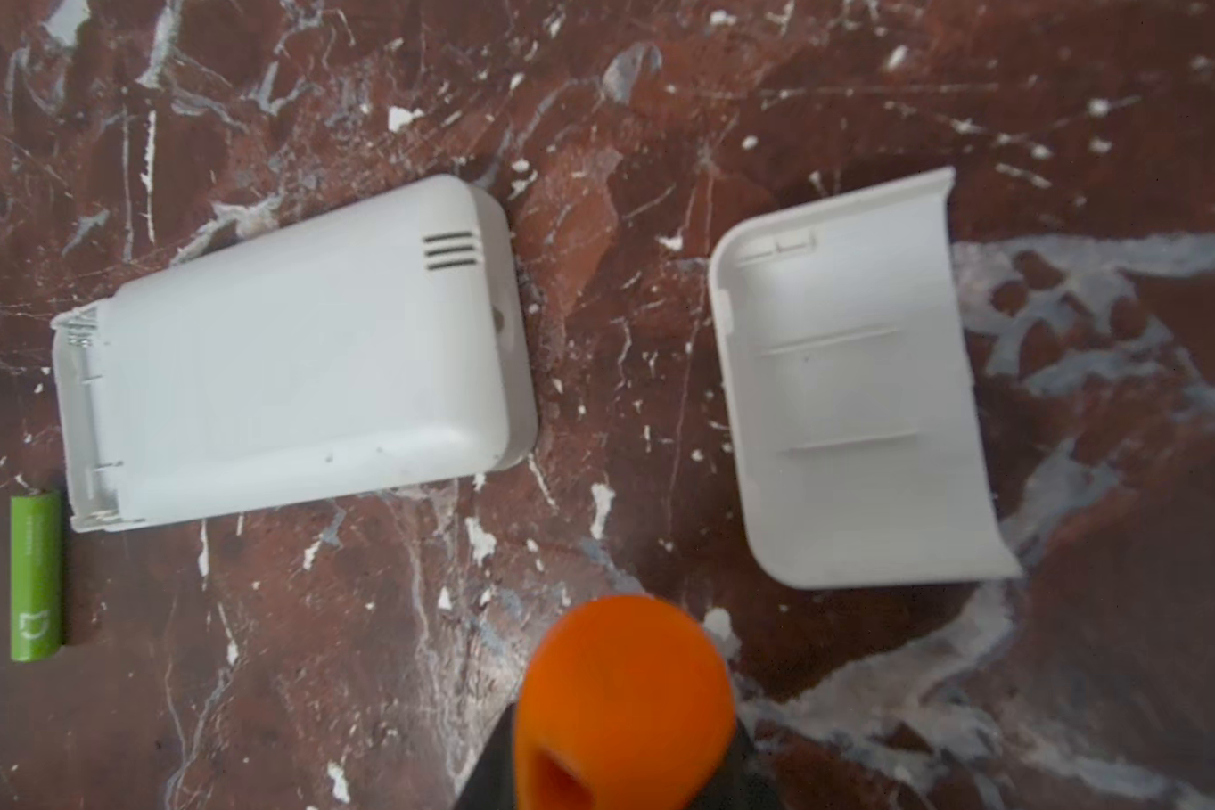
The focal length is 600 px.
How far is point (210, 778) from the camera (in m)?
0.154
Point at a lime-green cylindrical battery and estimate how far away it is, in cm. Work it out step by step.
Location: (34, 578)
Edges: (37, 495), (37, 660)
Size in the image = 660 − 495 = 165 px
True size ≈ 4.3 cm
Distance from the camera = focal length × true size ÷ size in the image = 600 × 4.3 ÷ 165 = 15.6 cm
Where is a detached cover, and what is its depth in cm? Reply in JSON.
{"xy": [852, 384], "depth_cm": 9.9}
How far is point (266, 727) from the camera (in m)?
0.147
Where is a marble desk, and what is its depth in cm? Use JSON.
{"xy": [1075, 32], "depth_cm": 9.1}
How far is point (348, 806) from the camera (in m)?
0.139
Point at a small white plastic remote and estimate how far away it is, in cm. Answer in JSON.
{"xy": [295, 351], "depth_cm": 11.9}
